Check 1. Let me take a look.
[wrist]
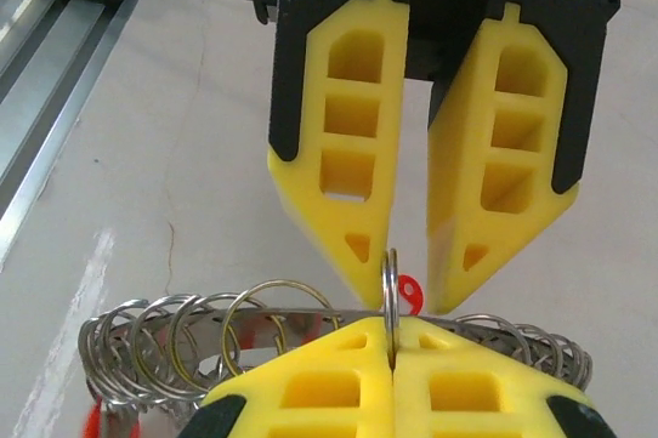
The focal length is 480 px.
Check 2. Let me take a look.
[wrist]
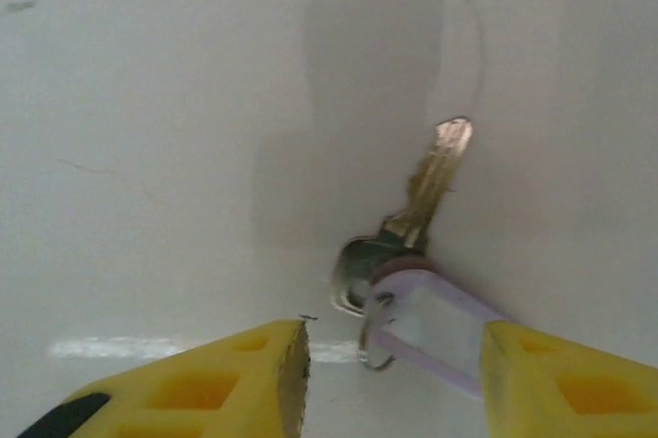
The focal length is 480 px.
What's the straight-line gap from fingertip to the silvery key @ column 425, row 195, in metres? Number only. 0.033
